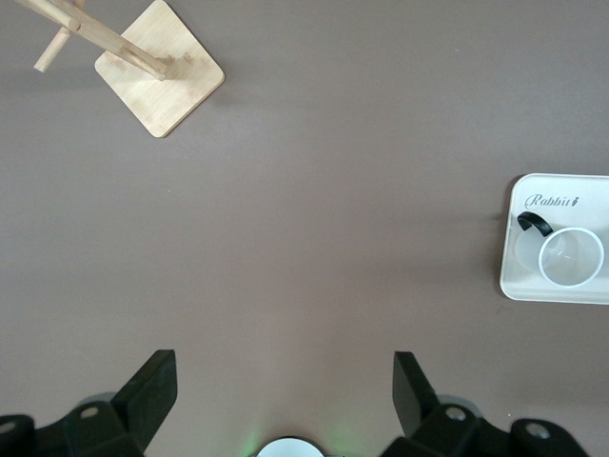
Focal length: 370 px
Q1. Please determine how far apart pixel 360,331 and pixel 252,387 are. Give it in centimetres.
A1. 23.4 cm

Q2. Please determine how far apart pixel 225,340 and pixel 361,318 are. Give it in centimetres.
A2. 25.7 cm

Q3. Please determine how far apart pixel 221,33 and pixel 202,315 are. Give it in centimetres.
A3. 48.9 cm

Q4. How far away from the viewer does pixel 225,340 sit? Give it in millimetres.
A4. 690 mm

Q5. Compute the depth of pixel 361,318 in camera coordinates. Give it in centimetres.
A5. 67.2 cm

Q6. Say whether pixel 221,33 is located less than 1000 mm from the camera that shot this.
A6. yes

